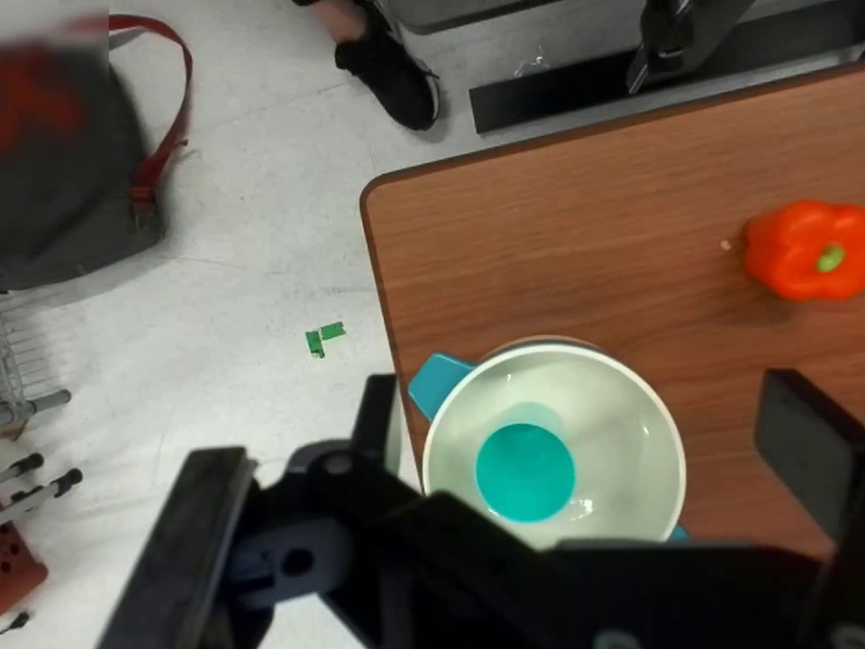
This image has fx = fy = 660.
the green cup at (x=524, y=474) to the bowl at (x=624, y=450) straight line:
6 centimetres
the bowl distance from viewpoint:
37 centimetres
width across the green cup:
6 centimetres
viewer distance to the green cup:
37 centimetres
